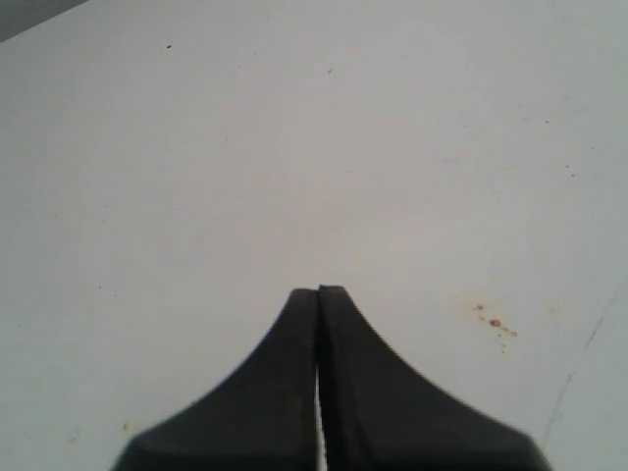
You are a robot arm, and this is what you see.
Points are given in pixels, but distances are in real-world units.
Length of the straight line joining the spot at (146, 113) and the spot at (152, 234)? Use a full sentence.
The distance separating the spot at (146, 113) and the spot at (152, 234) is roughly 0.156 meters.
Give me the depth of the spot at (233, 415). Tell me briefly.
The depth of the spot at (233, 415) is 0.063 meters.
What's the camera depth reading for the spot at (146, 113)? Use a full sentence.
The estimated depth of the spot at (146, 113) from the camera is 0.490 meters.
Distance, the spot at (340, 276) to the spot at (233, 415)? Use a full sentence.
Going straight from the spot at (340, 276) to the spot at (233, 415) covers 0.250 meters.
